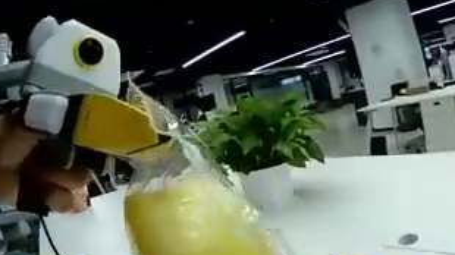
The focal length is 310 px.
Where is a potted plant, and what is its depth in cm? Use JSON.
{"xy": [261, 138], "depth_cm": 80.0}
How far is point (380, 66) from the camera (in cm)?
458.2
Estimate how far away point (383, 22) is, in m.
4.372
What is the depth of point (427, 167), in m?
0.756
